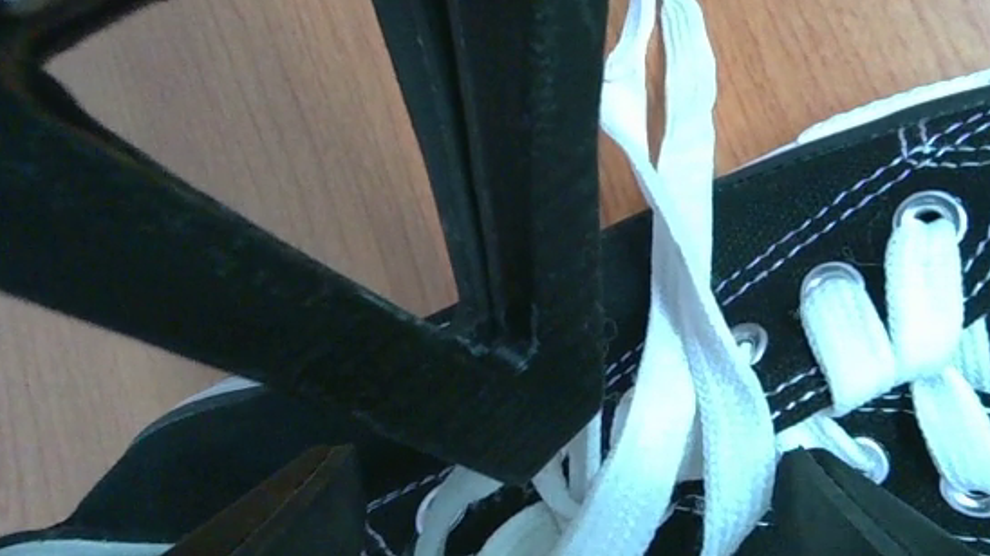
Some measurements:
Prompt: Using the usual image convention with the origin at the top-left corner, which has a smaller row index: the shoe located at (x=907, y=293) or the metal eyelet located at (x=927, y=206)?
Response: The metal eyelet

Prompt: A horizontal line sweeps up the photo from the bottom edge. Which of the shoe located at (x=907, y=293) or the metal eyelet located at (x=927, y=206) does it touch first?
Response: The shoe

